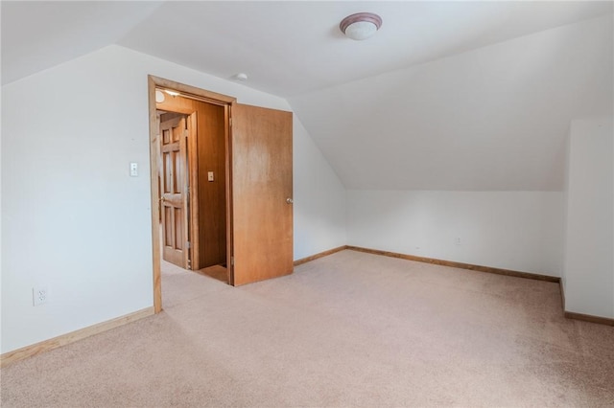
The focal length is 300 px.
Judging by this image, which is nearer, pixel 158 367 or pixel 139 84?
pixel 158 367

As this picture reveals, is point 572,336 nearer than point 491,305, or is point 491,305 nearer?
point 572,336

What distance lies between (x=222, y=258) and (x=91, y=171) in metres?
2.36

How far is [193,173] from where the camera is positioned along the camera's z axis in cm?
394

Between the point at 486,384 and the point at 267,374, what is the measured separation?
1.26 m

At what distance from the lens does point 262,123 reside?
3.52m

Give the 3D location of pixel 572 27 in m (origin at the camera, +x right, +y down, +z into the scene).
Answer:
(1.81, -1.21, 2.05)

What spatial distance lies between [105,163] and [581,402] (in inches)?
134

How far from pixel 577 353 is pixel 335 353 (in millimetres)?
1603

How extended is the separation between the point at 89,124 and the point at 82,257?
998 mm

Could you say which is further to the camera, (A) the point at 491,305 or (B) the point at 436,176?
(B) the point at 436,176

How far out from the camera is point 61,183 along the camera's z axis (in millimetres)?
2152

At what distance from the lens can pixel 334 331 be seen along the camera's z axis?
2.33 meters

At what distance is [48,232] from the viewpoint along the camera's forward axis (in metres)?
2.10

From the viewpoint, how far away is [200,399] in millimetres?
1605

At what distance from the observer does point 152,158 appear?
2.64 m

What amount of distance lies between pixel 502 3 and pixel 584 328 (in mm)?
2442

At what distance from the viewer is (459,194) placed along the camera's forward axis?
4047mm

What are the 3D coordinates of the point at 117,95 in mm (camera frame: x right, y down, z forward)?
(-1520, -874, 2420)

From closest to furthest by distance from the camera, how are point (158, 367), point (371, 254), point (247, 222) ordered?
point (158, 367)
point (247, 222)
point (371, 254)

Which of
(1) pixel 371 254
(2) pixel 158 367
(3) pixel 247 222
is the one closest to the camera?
(2) pixel 158 367

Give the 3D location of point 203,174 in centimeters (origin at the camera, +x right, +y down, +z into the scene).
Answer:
(-139, -39, 405)

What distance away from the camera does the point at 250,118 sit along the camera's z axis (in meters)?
3.41
